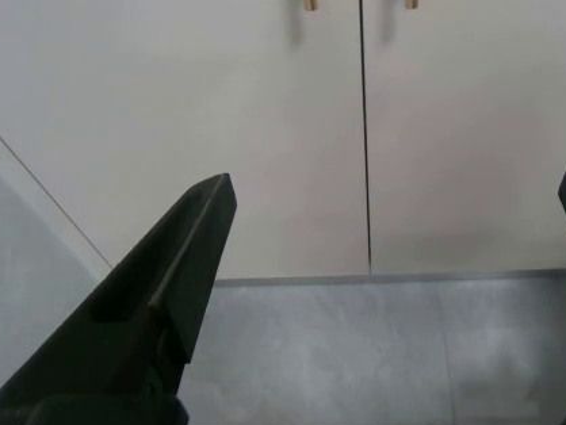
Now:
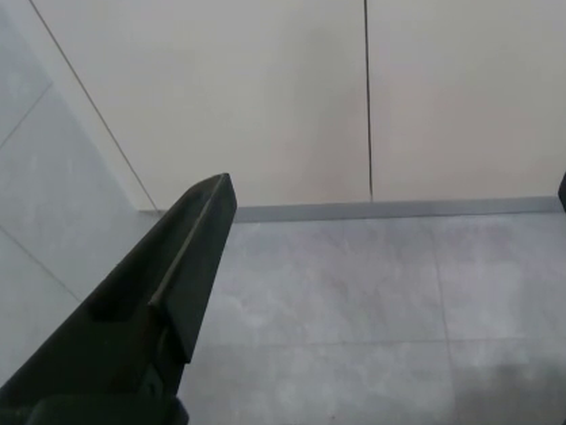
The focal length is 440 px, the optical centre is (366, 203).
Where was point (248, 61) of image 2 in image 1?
[218, 141]
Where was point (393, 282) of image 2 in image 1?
[394, 363]
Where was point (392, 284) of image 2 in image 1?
[393, 366]
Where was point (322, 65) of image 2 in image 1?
[310, 144]
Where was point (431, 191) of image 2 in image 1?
[439, 265]
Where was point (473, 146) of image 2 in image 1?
[489, 223]
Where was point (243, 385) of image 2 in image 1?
out of view
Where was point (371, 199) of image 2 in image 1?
[370, 272]
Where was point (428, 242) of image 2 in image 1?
[434, 313]
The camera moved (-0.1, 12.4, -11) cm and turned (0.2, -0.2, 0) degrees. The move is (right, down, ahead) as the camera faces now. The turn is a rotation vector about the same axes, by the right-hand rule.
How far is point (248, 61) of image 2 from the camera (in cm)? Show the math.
Match in image 1: (218, 141)
Lens distortion: small
Without the rotation = (218, 141) rotated by (-0.2, 0.2, 0) degrees = (220, 143)
Shift in y = 143 − 61 = 82 px
Pixels from centre = 143 − 203 = -60 px
Depth = (focal length × move down − pixels from centre × move ahead) ÷ shift = (440 × 12.4 − (-60) × (-11)) ÷ 82 = (5456 − 660) ÷ 82 = 4796 ÷ 82 = 58.5 cm
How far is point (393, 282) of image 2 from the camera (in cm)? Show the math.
Match in image 1: (394, 363)
Lens distortion: small
Without the rotation = (394, 363) rotated by (-0.2, 0.2, 0) degrees = (396, 365)
Shift in y = 365 − 282 = 83 px
Pixels from centre = 365 − 203 = 162 px
Depth = (focal length × move down − pixels from centre × move ahead) ÷ shift = (440 × 12.4 − 162 × (-11)) ÷ 83 = (5456 − (-1782)) ÷ 83 = 7238 ÷ 83 = 87.2 cm
